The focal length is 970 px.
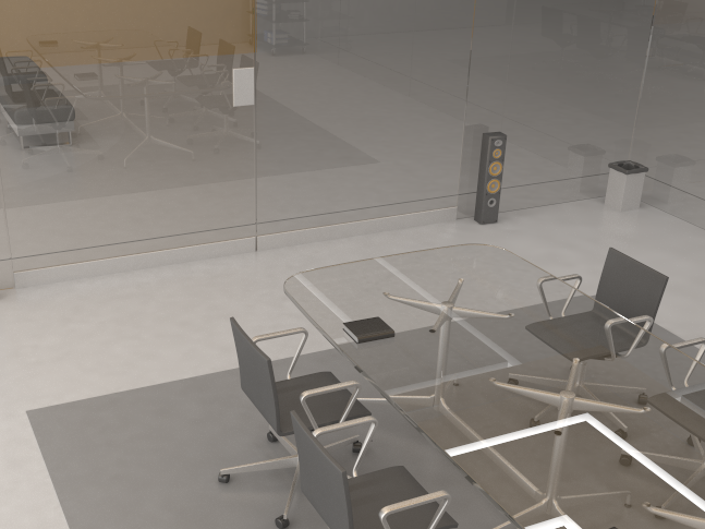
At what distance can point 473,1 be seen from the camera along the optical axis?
23.3 ft

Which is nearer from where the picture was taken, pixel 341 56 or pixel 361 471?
pixel 361 471

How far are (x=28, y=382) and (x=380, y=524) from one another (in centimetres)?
252

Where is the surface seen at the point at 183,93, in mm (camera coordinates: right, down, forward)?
(-1104, -1115, 6344)

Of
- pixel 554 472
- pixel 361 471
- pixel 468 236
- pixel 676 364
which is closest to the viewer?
pixel 554 472

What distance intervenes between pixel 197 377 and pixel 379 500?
1.91 meters

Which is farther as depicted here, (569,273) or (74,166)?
(569,273)

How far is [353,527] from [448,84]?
175 inches

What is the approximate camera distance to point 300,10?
651cm

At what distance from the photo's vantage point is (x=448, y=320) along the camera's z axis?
446 cm

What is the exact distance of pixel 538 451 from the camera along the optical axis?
3499 millimetres

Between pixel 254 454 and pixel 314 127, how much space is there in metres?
2.93

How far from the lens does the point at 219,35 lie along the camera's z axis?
6316 millimetres

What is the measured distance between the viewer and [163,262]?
6.71 m

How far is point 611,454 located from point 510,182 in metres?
4.60

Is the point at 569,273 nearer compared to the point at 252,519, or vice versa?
the point at 252,519

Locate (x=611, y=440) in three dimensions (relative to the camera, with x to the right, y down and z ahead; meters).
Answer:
(0.96, 0.65, 3.59)

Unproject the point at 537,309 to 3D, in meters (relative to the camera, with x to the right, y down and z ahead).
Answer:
(0.87, 0.21, 4.60)

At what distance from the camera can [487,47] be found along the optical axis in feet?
24.0

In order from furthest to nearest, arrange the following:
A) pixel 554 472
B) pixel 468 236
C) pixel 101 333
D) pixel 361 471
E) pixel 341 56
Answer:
1. pixel 468 236
2. pixel 341 56
3. pixel 101 333
4. pixel 361 471
5. pixel 554 472

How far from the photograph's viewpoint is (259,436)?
4788 mm

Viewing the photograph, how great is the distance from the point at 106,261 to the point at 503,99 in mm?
3262

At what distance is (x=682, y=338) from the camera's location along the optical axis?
236 inches
